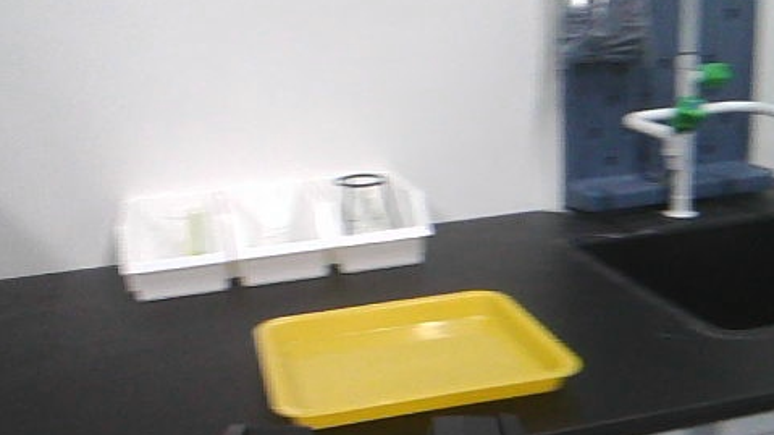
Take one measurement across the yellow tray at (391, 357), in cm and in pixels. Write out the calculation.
Actual size ≈ 34.0 cm
Endpoints: (264, 378), (549, 332)
Size in pixels = √((549 − 264)² + (378 − 332)²) = 289 px
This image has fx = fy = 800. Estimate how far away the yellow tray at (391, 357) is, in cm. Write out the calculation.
Distance = focal length × actual size / size in pixels = 800 × 34.0 / 289 = 94.1 cm
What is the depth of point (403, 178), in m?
1.38
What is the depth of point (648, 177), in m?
1.54
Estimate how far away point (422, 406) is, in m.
0.84
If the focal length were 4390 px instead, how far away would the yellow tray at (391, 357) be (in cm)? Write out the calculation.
Distance = focal length × actual size / size in pixels = 4390 × 34.0 / 289 = 516.5 cm
